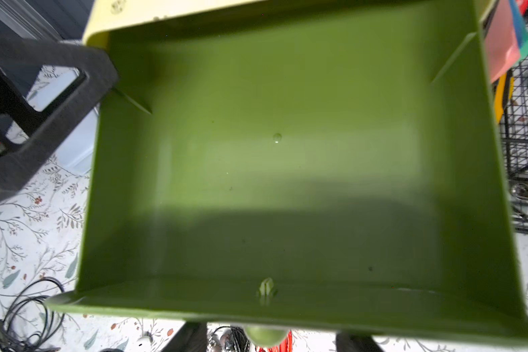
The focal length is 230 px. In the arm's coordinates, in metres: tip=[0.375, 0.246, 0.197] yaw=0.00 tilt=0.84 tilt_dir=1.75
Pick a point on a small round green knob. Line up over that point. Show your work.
Small round green knob: pixel (264, 337)
Where the gripper would land: (278, 324)
Gap right in the image ≈ -0.007 m
Gap up in the image ≈ -0.005 m
Image right, in the arm's axes = (cos(yaw), sin(yaw)) = (cos(0.00), sin(0.00)) = (1.000, 0.000)
Image up, in the arm's axes = (-sin(yaw), cos(yaw)) = (0.000, 1.000)
Move = gap right × image right + gap up × image up = -0.007 × (1.000, 0.000) + (-0.005) × (0.000, 1.000) = (-0.007, -0.005) m
Target = tip + move = (0.375, 0.246) + (-0.007, -0.005) = (0.368, 0.241) m
Length of the move = √((-0.007)² + (-0.005)²) = 0.009 m
Lined up already (within 0.02 m)? 0.009 < 0.02, so yes
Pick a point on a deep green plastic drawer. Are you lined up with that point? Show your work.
Deep green plastic drawer: pixel (276, 175)
Where the gripper would land: (278, 324)
Gap right in the image ≈ -0.004 m
Gap up in the image ≈ 0.076 m
Image right, in the arm's axes = (cos(yaw), sin(yaw)) = (cos(0.00), sin(0.00)) = (1.000, 0.000)
Image up, in the arm's axes = (-sin(yaw), cos(yaw)) = (0.000, 1.000)
Move = gap right × image right + gap up × image up = -0.004 × (1.000, 0.000) + 0.076 × (0.000, 1.000) = (-0.004, 0.076) m
Target = tip + move = (0.375, 0.246) + (-0.004, 0.076) = (0.371, 0.322) m
Length of the move = √((-0.004)² + 0.076²) = 0.076 m
Lined up (within 0.02 m)? 0.076 ≥ 0.02, so no
